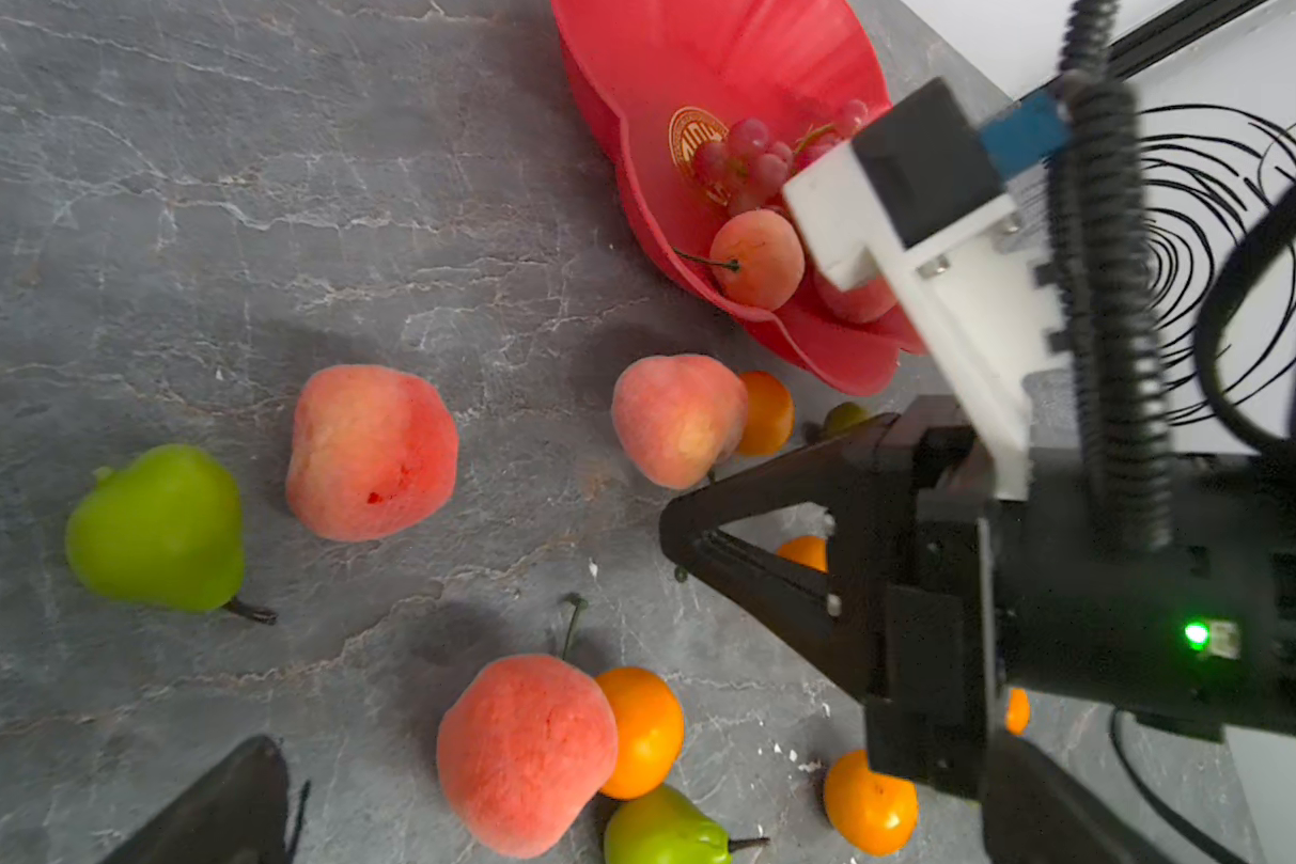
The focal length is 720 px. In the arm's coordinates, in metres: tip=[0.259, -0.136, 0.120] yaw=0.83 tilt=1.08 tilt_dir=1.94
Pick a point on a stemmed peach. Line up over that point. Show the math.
Stemmed peach: at (759, 258)
Spot straight below the gripper: (323, 752)
Error right in the picture ~ 0.138 m
Error up in the picture ~ 0.171 m
Picture right, in the arm's axes = (cos(yaw), sin(yaw)) = (cos(0.83), sin(0.83)) = (0.675, 0.738)
Picture up, in the arm's axes = (-sin(yaw), cos(yaw)) = (-0.738, 0.675)
Move = error right * picture right + error up * picture up = 0.138 * (0.675, 0.738) + 0.171 * (-0.738, 0.675) = (-0.033, 0.217) m
New position = tip + move = (0.259, -0.136) + (-0.033, 0.217) = (0.226, 0.081) m
Distance to move = sqrt((-0.033)**2 + 0.217**2) = 0.219 m
Already lined up (within 0.02 m)? 0.219 >= 0.02, so no
